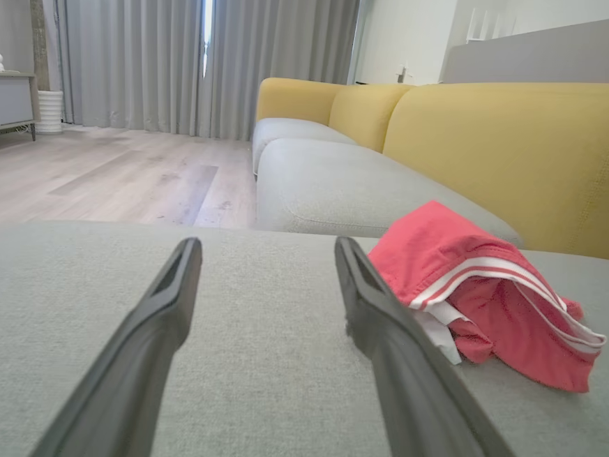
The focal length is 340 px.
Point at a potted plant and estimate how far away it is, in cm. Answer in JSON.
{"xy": [50, 96], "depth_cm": 280.7}
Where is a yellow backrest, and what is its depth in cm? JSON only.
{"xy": [580, 158], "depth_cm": 68.1}
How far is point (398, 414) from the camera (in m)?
0.06
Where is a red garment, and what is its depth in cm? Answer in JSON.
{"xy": [444, 264], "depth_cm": 26.2}
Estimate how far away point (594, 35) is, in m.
0.98
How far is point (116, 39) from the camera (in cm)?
336.4
